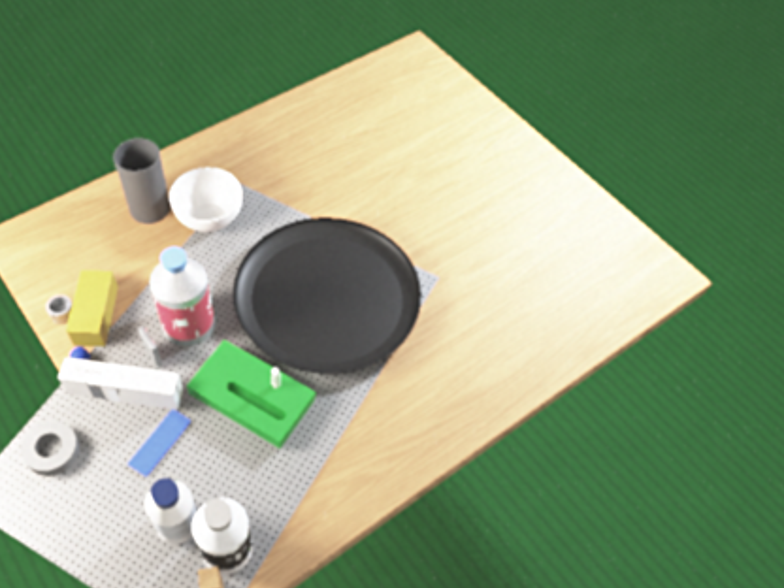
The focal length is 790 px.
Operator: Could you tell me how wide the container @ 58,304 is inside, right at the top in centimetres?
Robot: ~2.5 cm
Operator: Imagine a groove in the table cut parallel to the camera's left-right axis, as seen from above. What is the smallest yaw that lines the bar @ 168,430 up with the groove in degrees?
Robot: ~60 deg
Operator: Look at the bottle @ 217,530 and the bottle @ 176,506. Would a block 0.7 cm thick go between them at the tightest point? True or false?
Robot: true
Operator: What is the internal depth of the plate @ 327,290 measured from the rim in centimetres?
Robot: ~1.7 cm
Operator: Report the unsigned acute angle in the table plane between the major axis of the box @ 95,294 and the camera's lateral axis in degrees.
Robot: ~89 deg
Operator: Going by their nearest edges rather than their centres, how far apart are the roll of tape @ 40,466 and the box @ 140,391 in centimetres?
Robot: ~4.5 cm
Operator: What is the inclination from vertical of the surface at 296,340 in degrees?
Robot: ~90 deg
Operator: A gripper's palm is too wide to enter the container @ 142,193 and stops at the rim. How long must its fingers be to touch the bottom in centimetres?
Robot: ~10.2 cm
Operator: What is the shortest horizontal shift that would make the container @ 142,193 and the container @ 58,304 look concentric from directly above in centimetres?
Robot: ~21.0 cm
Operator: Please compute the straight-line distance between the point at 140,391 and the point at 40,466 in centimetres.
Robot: ~14.2 cm
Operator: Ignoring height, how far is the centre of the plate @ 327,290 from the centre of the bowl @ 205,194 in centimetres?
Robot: ~22.2 cm
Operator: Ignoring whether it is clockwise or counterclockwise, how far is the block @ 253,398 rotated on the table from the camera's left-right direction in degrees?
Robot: ~30 deg
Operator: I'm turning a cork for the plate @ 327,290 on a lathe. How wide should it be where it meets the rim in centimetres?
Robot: ~25.1 cm
